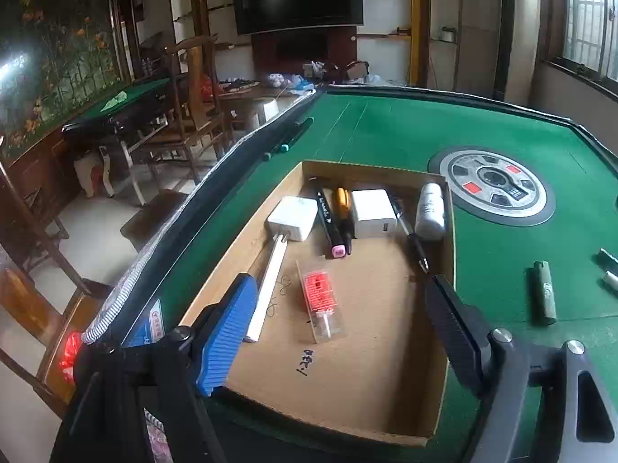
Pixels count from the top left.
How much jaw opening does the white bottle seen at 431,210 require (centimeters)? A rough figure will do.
roughly 3 centimeters
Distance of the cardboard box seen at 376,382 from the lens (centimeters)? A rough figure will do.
18 centimeters from the camera.
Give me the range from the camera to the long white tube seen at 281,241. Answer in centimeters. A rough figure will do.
Looks like 29 centimeters.
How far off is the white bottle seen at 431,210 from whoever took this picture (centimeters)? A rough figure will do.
The camera is 29 centimeters from the white bottle seen at 431,210.
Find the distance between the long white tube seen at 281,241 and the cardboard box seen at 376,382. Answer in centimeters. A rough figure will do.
Somewhere around 17 centimeters.
